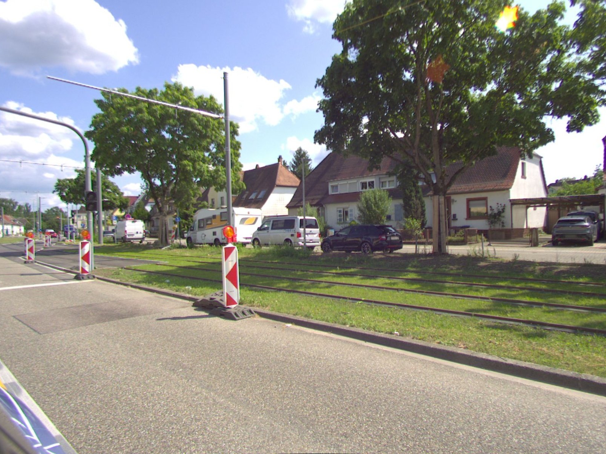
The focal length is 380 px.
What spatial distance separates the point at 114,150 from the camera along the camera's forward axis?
2850 cm

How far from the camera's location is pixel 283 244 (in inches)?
758

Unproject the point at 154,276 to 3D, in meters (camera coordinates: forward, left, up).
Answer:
(13.79, 5.29, -1.73)

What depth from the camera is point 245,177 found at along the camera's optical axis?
56.6 metres

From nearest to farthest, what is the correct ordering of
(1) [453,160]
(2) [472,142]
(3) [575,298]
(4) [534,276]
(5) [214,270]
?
(3) [575,298] < (4) [534,276] < (5) [214,270] < (2) [472,142] < (1) [453,160]

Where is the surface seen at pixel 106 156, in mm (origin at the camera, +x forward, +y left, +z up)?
(30080, 15195, 5293)

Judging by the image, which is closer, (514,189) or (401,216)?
(514,189)

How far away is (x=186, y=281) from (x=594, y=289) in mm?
10816

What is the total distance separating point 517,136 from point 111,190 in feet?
181

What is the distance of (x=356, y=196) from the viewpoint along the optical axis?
35578 millimetres

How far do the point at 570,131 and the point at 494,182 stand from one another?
11.8 metres

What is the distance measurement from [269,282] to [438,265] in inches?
231

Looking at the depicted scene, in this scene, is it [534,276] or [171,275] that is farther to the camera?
[171,275]

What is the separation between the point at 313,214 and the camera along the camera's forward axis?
3135 centimetres

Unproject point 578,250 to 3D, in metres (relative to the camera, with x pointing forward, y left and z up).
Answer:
(17.04, -12.83, -1.07)

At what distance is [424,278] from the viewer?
34.9ft

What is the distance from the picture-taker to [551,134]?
1298cm

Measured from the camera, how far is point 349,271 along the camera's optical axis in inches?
518

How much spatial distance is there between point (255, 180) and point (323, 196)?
56.1 feet

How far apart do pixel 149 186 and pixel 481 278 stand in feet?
92.4

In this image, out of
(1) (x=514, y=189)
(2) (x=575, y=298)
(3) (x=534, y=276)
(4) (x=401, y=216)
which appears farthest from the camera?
(4) (x=401, y=216)

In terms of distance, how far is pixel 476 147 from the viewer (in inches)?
676
